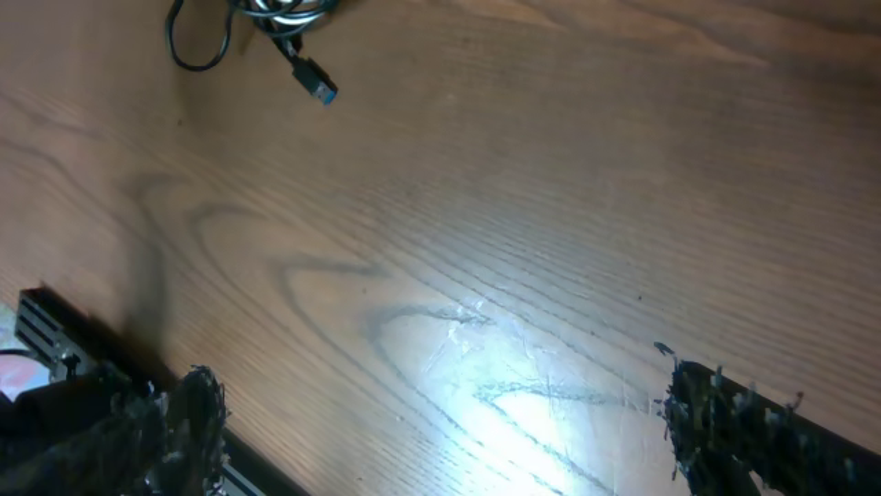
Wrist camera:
Prompt: Along the approach vector, what's the offset from the TCP to the black USB plug, in cm?
Response: around 27.8 cm

Prompt: Which way, and how far, should the hand shift sideways to be centered on the black USB plug, in cm?
Response: left by 9.3 cm

Prompt: Self-check: in my camera frame, up or down to aim at the black USB plug?
Response: up

